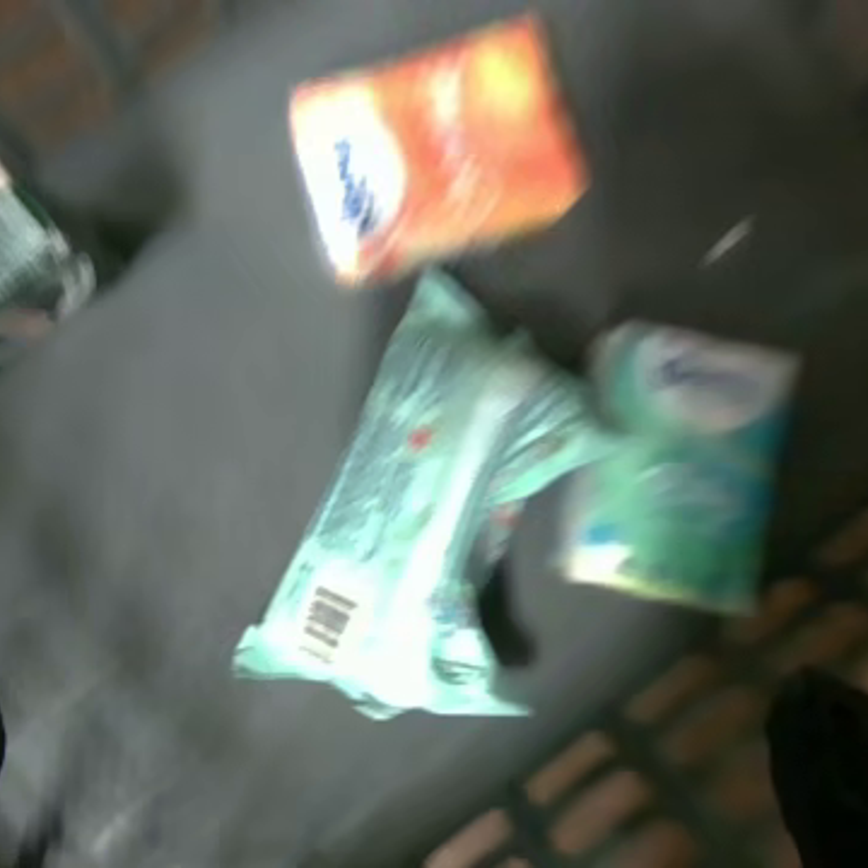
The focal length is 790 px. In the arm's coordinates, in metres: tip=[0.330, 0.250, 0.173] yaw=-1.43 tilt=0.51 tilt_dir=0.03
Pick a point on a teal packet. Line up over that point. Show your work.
Teal packet: pixel (478, 430)
Where the gripper would land: (349, 579)
Gap right in the image ~ 0.034 m
Gap up in the image ~ 0.041 m
Image right, in the arm's axes = (cos(yaw), sin(yaw)) = (cos(-1.43), sin(-1.43)) = (0.140, -0.990)
Image up, in the arm's axes = (-sin(yaw), cos(yaw)) = (0.990, 0.140)
Move = gap right * image right + gap up * image up = 0.034 * (0.140, -0.990) + 0.041 * (0.990, 0.140) = (0.045, -0.028) m
Target = tip + move = (0.330, 0.250) + (0.045, -0.028) = (0.375, 0.222) m
Distance to move = sqrt(0.045**2 + (-0.028)**2) = 0.053 m
Lined up before moving (within 0.02 m)? 0.053 >= 0.02, so no
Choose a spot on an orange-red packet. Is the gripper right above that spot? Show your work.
Orange-red packet: pixel (435, 143)
Where the gripper would land: (349, 579)
Gap right in the image ~ 0.022 m
Gap up in the image ~ 0.121 m
Image right, in the arm's axes = (cos(yaw), sin(yaw)) = (cos(-1.43), sin(-1.43)) = (0.140, -0.990)
Image up, in the arm's axes = (-sin(yaw), cos(yaw)) = (0.990, 0.140)
Move = gap right * image right + gap up * image up = 0.022 * (0.140, -0.990) + 0.121 * (0.990, 0.140) = (0.123, -0.005) m
Target = tip + move = (0.330, 0.250) + (0.123, -0.005) = (0.453, 0.245) m
Distance to move = sqrt(0.123**2 + (-0.005)**2) = 0.123 m
Lined up (within 0.02 m)? 0.123 >= 0.02, so no
